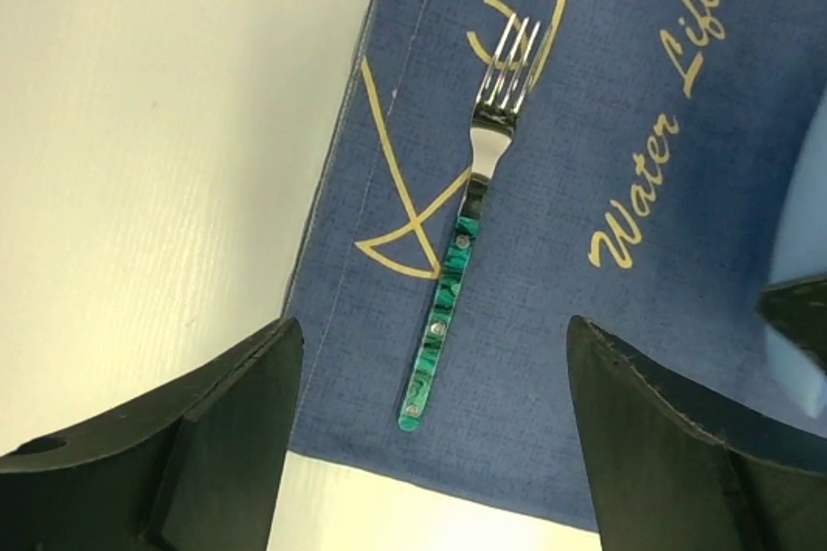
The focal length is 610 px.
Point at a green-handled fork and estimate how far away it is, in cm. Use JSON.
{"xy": [511, 69], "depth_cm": 30.2}
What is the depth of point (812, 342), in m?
0.203
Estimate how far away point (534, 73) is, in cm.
30.4
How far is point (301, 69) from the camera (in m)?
0.292
